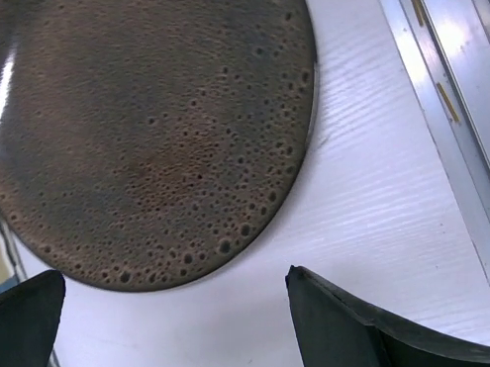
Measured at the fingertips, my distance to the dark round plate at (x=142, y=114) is 14 centimeters.
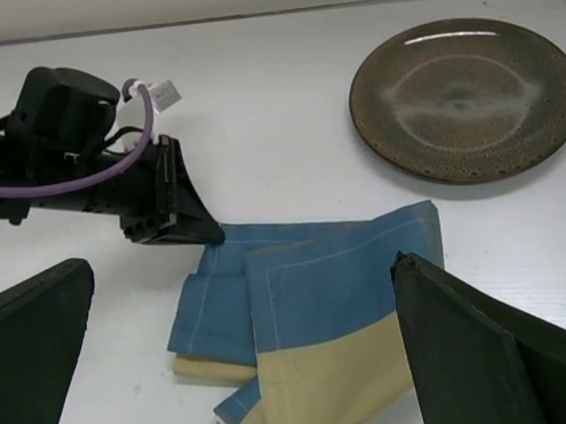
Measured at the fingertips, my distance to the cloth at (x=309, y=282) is 36 centimeters.
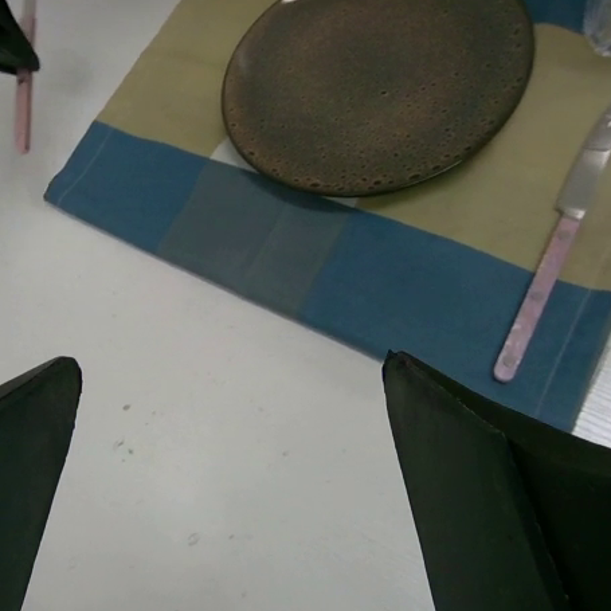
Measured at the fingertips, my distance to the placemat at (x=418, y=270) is 25 centimeters.
